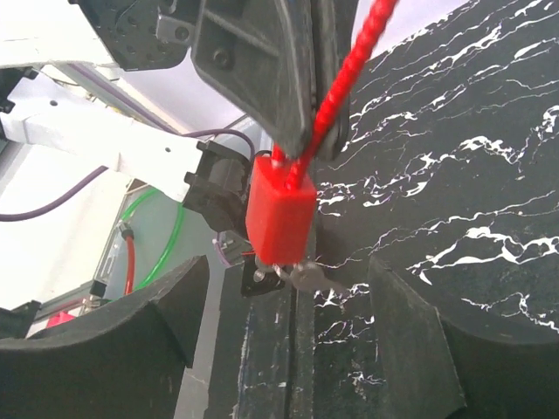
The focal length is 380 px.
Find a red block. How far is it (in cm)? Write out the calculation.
Location: (280, 209)
Edges: (273, 264), (287, 167)
Apparent size = √((287 − 273)² + (264 − 167)²) = 98 px
Actual size ≈ 3.6 cm
Depth = focal length × actual size / apparent size = 380 × 3.6 / 98 = 14.0 cm
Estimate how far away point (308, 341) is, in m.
0.41
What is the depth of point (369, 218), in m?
0.44
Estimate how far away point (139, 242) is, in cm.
79.3
